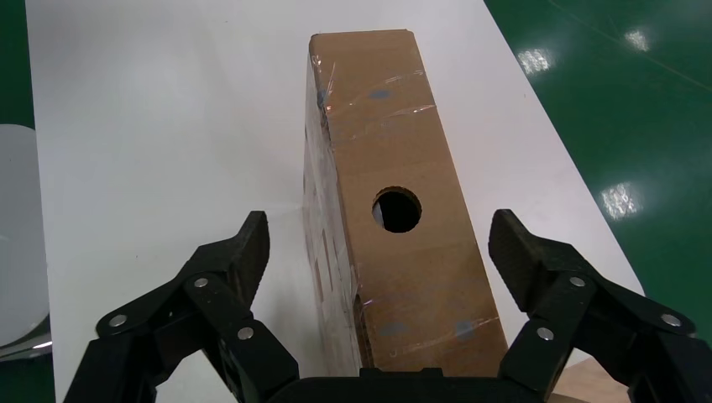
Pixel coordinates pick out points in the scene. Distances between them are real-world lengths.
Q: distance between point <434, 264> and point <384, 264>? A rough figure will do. Close to 0.02 metres.
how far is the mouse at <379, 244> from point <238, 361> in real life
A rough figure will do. I don't see a mouse.
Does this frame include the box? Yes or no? yes
